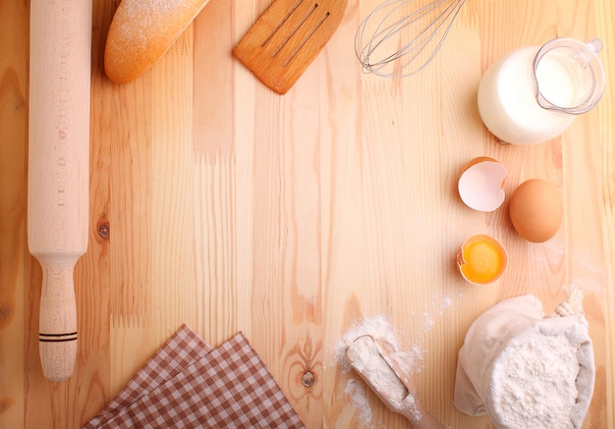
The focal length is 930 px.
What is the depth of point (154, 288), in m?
0.849
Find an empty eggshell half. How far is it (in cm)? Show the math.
Location: (482, 184)
Endpoints: (478, 210), (486, 157)
Size in pixels = √((486 - 478)² + (210 - 157)²) = 54 px
Real size ≈ 5.0 cm
Depth = focal length × real size / size in pixels = 930 × 5.0 / 54 = 86.1 cm
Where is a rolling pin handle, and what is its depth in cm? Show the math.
Location: (58, 320)
Endpoints: (57, 381), (58, 261)
Size in pixels = √((58 - 57)² + (381 - 261)²) = 120 px
Real size ≈ 10.2 cm
Depth = focal length × real size / size in pixels = 930 × 10.2 / 120 = 79.0 cm
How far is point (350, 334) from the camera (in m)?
0.856
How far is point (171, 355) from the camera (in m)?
0.843
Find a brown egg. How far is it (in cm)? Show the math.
Location: (536, 210)
Endpoints: (533, 179), (538, 241)
Size in pixels = √((538 - 533)² + (241 - 179)²) = 62 px
Real size ≈ 5.6 cm
Depth = focal length × real size / size in pixels = 930 × 5.6 / 62 = 84.0 cm
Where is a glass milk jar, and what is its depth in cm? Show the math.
Location: (540, 89)
Endpoints: (482, 121), (598, 59)
Size in pixels = √((598 - 482)² + (121 - 59)²) = 132 px
Real size ≈ 11.7 cm
Depth = focal length × real size / size in pixels = 930 × 11.7 / 132 = 82.4 cm
